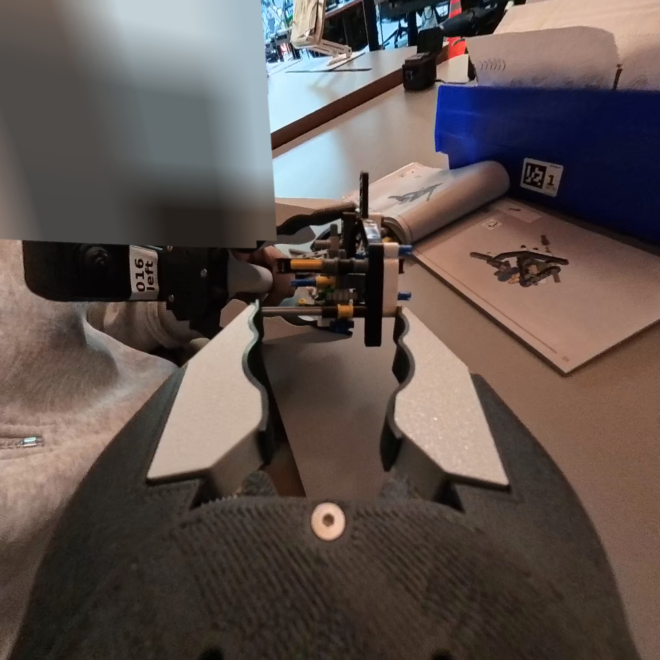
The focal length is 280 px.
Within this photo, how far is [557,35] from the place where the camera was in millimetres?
195

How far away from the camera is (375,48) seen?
1.33 metres

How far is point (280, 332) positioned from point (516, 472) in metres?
0.15

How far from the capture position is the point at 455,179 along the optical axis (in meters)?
0.31

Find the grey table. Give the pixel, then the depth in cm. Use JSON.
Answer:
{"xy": [589, 428], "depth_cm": 16.3}

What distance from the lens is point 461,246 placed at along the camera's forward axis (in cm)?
28.4

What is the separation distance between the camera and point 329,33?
3.25m

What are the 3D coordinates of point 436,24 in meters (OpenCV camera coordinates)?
(1.005, -2.895, 2.624)

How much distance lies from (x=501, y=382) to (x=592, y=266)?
0.13 meters

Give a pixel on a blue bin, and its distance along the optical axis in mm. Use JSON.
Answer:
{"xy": [553, 118], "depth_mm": 232}

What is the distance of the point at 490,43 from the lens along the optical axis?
0.794 feet

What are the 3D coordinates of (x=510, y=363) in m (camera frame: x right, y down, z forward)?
(0.131, 0.024, 0.200)

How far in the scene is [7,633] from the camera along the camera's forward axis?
0.11 meters

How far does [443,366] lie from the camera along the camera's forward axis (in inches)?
3.59

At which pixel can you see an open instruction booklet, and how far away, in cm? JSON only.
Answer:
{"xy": [528, 285], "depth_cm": 23.2}

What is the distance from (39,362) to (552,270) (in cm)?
37.4

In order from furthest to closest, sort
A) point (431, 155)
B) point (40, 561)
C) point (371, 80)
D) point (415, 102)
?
point (371, 80) > point (415, 102) > point (431, 155) > point (40, 561)

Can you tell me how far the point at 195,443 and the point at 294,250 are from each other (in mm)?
335

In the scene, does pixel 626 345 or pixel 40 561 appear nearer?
pixel 40 561

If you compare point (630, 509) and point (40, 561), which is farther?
point (630, 509)
